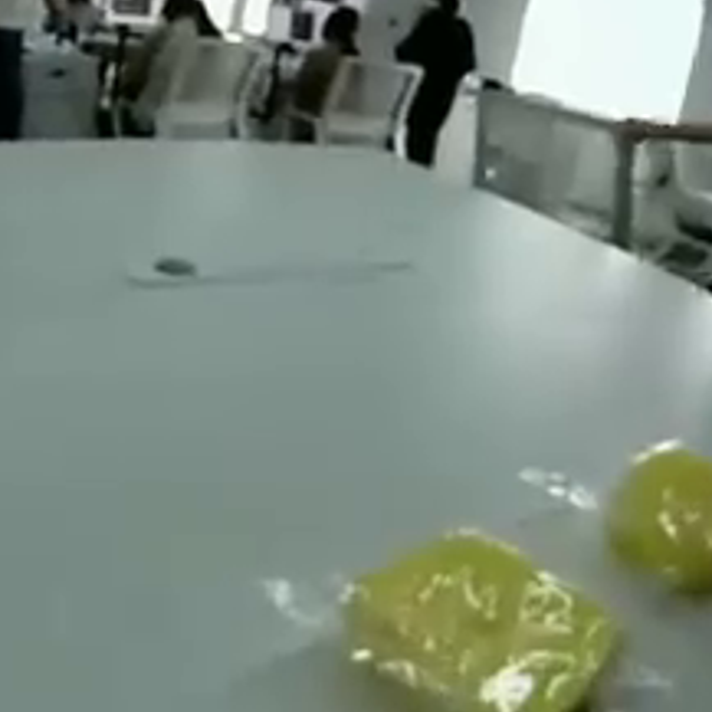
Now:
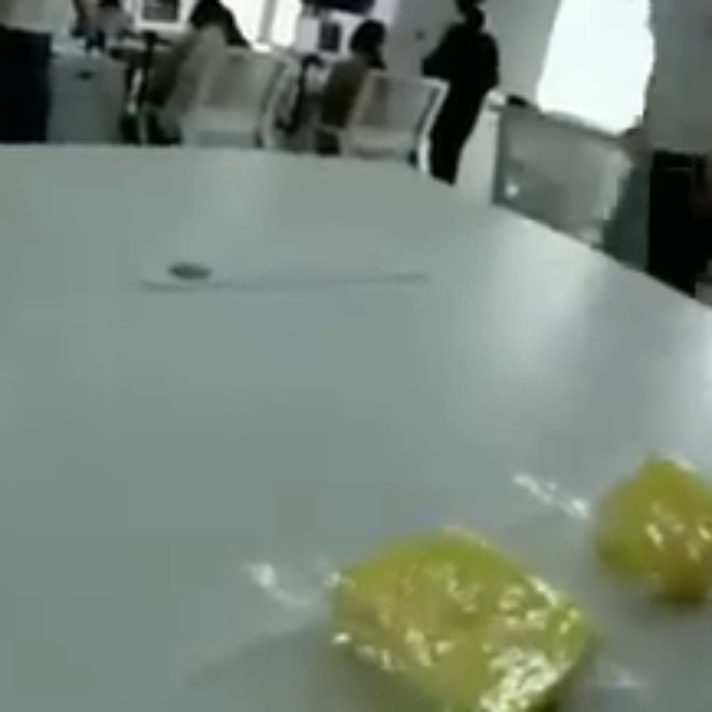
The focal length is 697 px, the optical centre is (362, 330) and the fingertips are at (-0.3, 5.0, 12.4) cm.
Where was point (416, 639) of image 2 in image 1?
[435, 649]
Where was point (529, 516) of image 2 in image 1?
[539, 511]
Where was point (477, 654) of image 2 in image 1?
[501, 663]
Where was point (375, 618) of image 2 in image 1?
[394, 630]
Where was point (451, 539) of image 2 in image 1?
[466, 543]
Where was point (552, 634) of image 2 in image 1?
[579, 638]
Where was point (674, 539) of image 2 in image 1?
[688, 530]
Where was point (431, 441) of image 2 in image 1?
[432, 436]
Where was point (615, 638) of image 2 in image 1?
[636, 634]
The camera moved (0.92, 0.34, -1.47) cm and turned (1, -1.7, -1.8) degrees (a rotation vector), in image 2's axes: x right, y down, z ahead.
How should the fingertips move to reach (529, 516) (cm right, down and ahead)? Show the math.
Match in image 1: (539, 511)
Lens distortion: small
With the camera's turn undone = (539, 511) rotated by (-1, 1.7, 1.8) degrees = (556, 531)
Parallax in x = 556 - 529 = 27 px
Pixels from centre = 556 - 362 = 194 px
Depth = (focal length * move right - pixels from centre * move ahead) / parallax = (697 * 0.92 - 194 * (-1.47)) / 27 = (641.24 - (-285.18)) / 27 = 926.42 / 27 = 34.3 cm
Right of the camera ~ 8.6 cm
Down from the camera ~ 9.6 cm
Offset = (right, down, depth) - fingertips = (8.6, 9.6, 34.3) - (-0.3, 5.0, 12.4) = (8.9, 4.6, 21.9) cm
If I closed now, would that point be between the fingertips? no
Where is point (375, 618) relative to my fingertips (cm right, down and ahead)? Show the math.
Match in image 1: (394, 630)
Lens distortion: large, but it mostly cancels out here
With the camera's turn undone = (394, 630) rotated by (-1, 1.7, 1.8) degrees = (405, 646)
Parallax in x = 405 - 375 = 30 px
Pixels from centre = 405 - 362 = 43 px
Depth = (focal length * move right - pixels from centre * move ahead) / parallax = (697 * 0.92 - 43 * (-1.47)) / 30 = (641.24 - (-63.21)) / 30 = 704.45 / 30 = 23.5 cm
Right of the camera ~ 0.5 cm
Down from the camera ~ 10.3 cm
Offset = (right, down, depth) - fingertips = (0.5, 10.3, 23.5) - (-0.3, 5.0, 12.4) = (0.8, 5.3, 11.1) cm
If I closed now, would that point be between the fingertips? no
